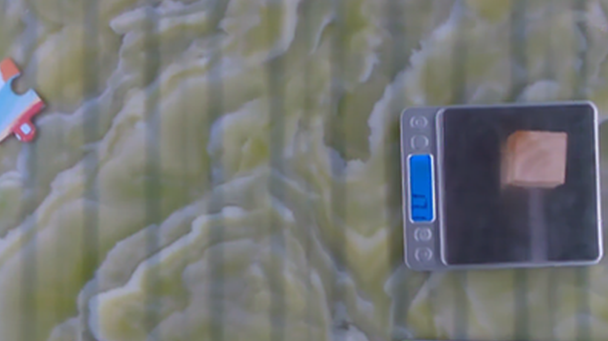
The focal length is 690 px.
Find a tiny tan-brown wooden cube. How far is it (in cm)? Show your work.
Pixel: (535, 151)
Opposite edges: (535, 131), (535, 186)
Span in pixels = 186 - 131 = 55 px
Real span ≈ 3.3 cm
Depth = focal length × real span / span in pixels = 690 × 3.3 / 55 = 41.4 cm
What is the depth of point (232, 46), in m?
0.46
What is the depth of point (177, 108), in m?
0.46
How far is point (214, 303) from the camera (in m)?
0.45
